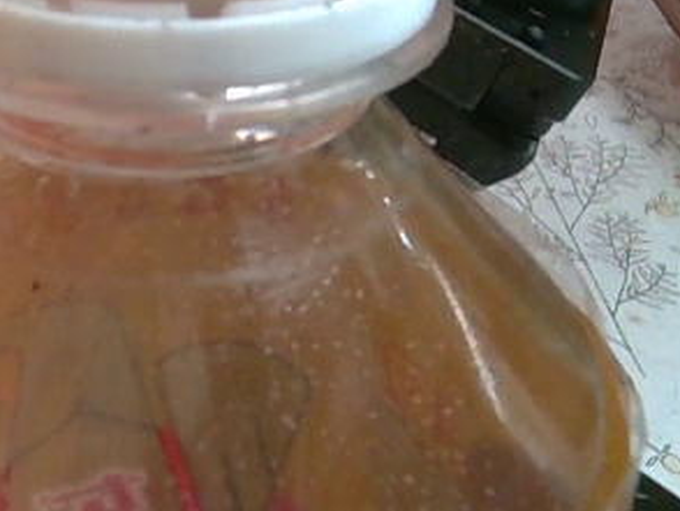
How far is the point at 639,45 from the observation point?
1.538ft

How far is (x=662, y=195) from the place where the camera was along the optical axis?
0.357 meters

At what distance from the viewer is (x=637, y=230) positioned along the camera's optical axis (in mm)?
337

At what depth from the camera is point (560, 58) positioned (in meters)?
0.219

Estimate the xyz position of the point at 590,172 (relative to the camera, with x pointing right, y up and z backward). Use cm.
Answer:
(9.4, 3.3, -36.5)

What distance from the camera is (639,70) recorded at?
1.455 ft

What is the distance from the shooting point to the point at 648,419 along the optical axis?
266mm

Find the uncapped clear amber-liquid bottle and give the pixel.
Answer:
[181, 350]

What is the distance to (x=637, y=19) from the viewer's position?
1.620ft

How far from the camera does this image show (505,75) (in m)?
0.220
